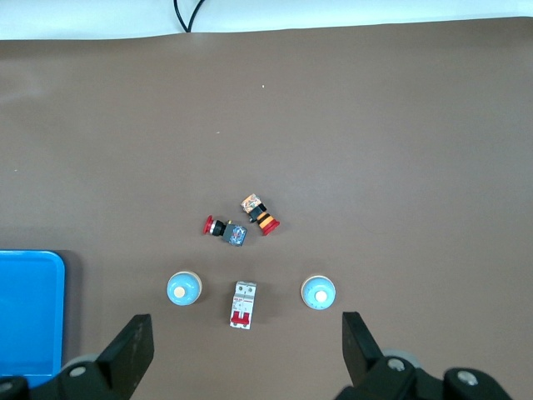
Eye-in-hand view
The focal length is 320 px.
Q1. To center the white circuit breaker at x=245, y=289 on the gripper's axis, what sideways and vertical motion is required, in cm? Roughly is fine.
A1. 3 to the left; 15 down

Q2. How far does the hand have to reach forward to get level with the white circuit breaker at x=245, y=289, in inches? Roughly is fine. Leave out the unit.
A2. 16

